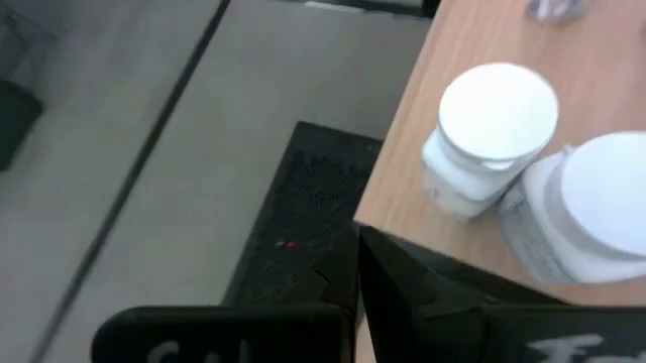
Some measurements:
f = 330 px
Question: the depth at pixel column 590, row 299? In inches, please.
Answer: 6.0 inches

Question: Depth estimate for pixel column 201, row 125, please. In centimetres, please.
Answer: 149.7 centimetres

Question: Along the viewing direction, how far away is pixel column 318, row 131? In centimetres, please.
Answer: 68.5 centimetres

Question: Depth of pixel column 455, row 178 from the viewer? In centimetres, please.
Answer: 13.3 centimetres

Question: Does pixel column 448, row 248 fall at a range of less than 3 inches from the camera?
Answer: No

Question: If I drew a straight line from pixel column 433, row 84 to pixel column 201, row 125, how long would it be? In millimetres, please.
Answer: 1455 millimetres

